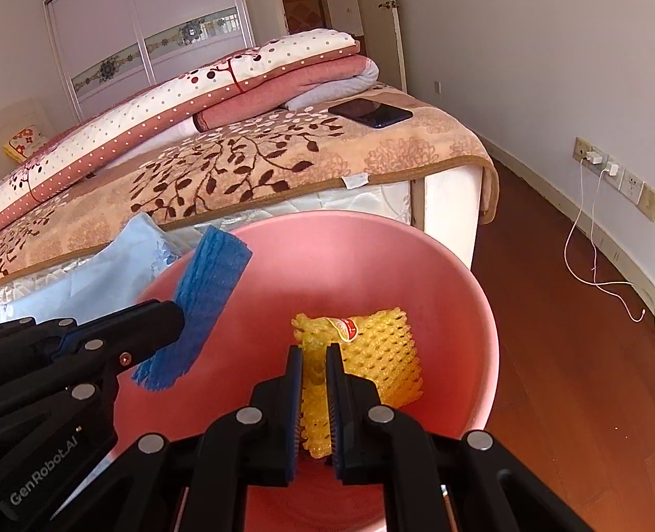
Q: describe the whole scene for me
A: It's a bedroom with a reddish-brown floor, a bed with a patterned brown cover and folded bedding, and sliding wardrobe doors behind it. A large round tub sits in front of the bed, with black robot gripper parts reaching in from the bottom and left. White cables hang from outlets along the right wall.
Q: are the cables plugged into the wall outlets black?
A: No, the cables at the wall outlets are white.
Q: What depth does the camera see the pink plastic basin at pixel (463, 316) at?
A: 158mm
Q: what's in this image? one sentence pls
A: Black gripper jaws hold a yellow mesh-textured item over a large basin in a bedroom, with a blue strip at the left and a bed behind.
